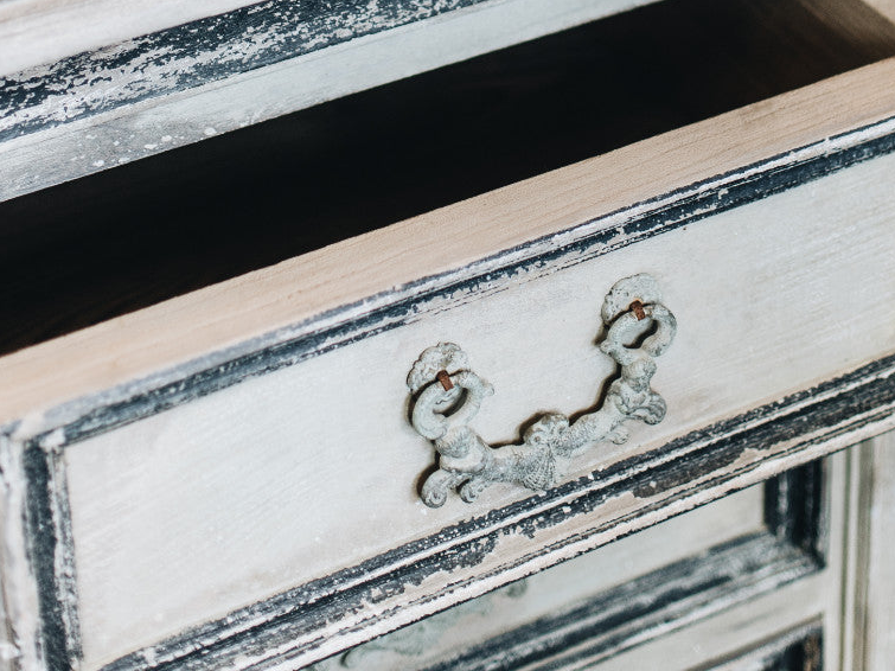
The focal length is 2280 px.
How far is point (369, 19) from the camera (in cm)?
87.4
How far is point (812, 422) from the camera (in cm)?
91.0
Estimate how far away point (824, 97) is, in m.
0.858
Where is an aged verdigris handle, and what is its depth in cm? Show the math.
Position in the image: (545, 432)
Opposite edges: (420, 491), (676, 330)
Span in pixels = √((676 − 420)² + (491 − 330)²) = 302 px
True span ≈ 11.3 cm
Depth = focal length × true span / span in pixels = 2280 × 11.3 / 302 = 85.3 cm
